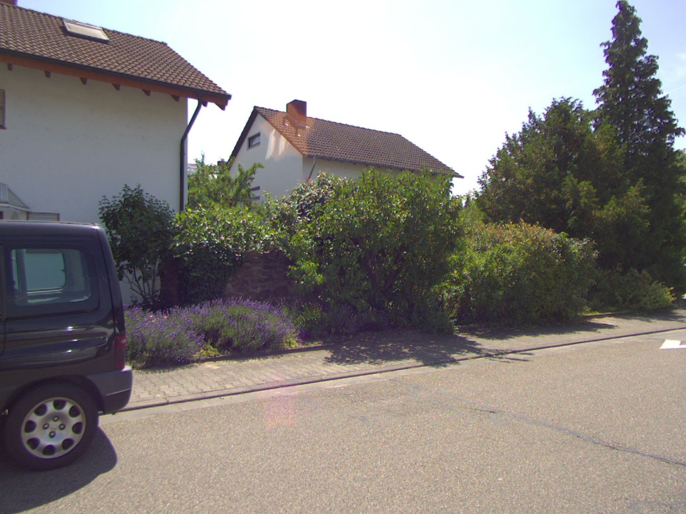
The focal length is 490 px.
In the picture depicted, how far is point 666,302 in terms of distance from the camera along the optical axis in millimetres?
17042

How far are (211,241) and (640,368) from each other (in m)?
7.23

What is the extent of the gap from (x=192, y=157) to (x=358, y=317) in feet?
33.3

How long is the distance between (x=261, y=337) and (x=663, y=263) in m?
15.9

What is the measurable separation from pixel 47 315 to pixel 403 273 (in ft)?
26.4

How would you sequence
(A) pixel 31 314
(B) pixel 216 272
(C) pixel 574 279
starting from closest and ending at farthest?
(A) pixel 31 314
(B) pixel 216 272
(C) pixel 574 279

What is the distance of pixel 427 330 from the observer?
32.8ft

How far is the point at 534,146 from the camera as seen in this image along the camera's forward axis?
18.8m

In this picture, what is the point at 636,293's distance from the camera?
15535mm

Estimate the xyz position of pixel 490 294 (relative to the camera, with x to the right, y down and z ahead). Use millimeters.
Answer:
(3170, 790, 10932)

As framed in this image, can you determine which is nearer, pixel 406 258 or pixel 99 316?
pixel 99 316

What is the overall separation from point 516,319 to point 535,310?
0.73m

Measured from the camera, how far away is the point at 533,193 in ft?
57.1

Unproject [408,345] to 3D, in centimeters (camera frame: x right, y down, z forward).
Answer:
(112, 147, 860)

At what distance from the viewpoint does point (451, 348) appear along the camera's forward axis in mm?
8394

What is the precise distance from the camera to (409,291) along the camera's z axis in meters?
10.1

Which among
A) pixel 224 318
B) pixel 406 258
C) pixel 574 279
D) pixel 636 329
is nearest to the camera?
pixel 224 318

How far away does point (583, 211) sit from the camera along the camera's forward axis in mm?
16872

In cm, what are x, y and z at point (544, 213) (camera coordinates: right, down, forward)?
(693, -144, 1758)

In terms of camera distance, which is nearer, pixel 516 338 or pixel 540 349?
pixel 540 349

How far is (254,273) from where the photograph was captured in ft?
32.5

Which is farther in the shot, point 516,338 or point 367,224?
point 516,338

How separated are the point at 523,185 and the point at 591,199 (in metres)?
2.27
